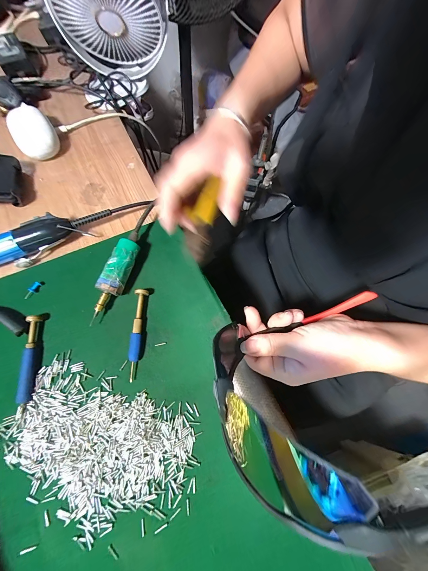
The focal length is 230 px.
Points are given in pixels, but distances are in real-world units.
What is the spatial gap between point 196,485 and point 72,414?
0.455ft

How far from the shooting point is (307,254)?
1.142 feet

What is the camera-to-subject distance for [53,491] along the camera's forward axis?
20.6 centimetres

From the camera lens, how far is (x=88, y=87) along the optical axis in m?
0.387

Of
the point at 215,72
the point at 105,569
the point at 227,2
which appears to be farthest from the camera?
the point at 215,72

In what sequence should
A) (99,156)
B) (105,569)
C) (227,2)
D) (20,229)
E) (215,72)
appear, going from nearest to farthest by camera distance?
(105,569), (20,229), (99,156), (227,2), (215,72)

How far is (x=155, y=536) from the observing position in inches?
7.80

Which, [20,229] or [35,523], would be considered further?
[20,229]

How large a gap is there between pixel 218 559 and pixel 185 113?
4.133ft

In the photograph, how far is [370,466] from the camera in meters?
0.657

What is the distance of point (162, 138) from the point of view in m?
1.351

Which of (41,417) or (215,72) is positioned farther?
(215,72)

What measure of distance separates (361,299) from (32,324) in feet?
1.124

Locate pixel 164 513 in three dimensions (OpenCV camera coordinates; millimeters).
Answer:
(-44, 206, 204)

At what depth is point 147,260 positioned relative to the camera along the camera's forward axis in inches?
11.42

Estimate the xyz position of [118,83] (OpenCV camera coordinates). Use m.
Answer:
(-0.168, -0.354, 0.396)

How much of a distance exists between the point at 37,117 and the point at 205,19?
2.236 feet

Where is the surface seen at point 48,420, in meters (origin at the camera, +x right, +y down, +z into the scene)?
(-0.164, 0.133, 0.224)

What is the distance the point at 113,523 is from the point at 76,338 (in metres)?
0.173

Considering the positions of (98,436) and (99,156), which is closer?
(98,436)

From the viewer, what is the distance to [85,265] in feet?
0.944

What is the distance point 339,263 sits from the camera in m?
0.311

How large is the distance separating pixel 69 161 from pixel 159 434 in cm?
39.4
